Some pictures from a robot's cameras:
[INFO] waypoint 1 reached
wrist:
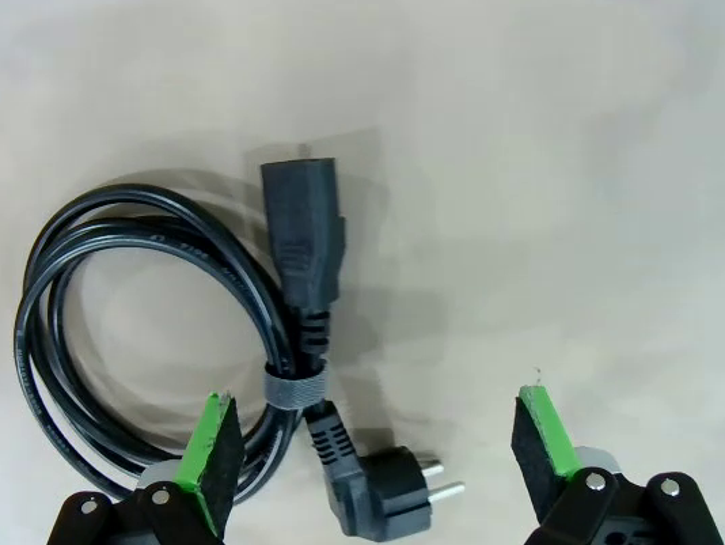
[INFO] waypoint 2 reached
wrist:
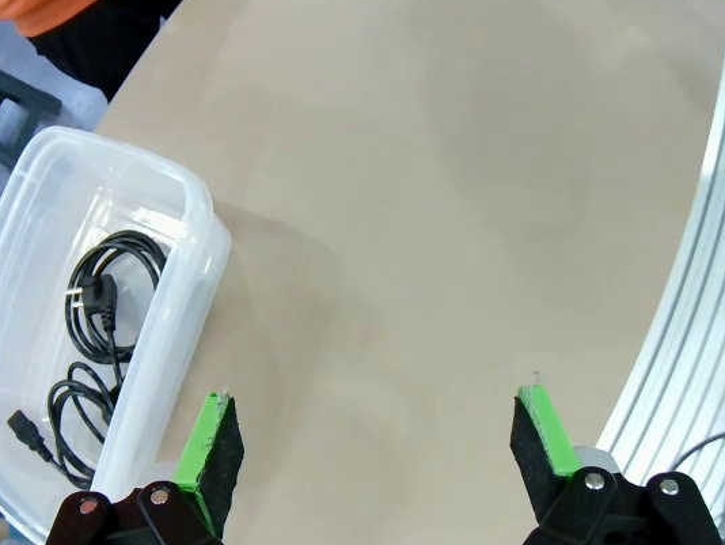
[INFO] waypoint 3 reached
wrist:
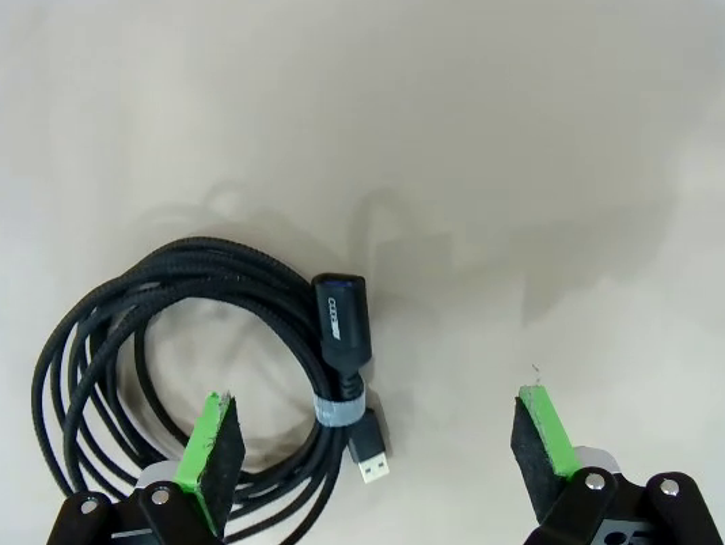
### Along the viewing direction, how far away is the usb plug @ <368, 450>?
around 192mm

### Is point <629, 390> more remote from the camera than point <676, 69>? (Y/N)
Y

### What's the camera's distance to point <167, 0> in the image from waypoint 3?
around 148mm

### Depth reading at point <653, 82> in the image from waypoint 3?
around 146mm

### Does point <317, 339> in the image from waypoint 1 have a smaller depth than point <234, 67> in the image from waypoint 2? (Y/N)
Y

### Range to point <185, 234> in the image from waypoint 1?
around 155mm

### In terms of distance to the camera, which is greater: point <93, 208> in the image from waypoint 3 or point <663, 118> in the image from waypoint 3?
point <93, 208> in the image from waypoint 3

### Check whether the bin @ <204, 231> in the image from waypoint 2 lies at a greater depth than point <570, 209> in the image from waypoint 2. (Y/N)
N

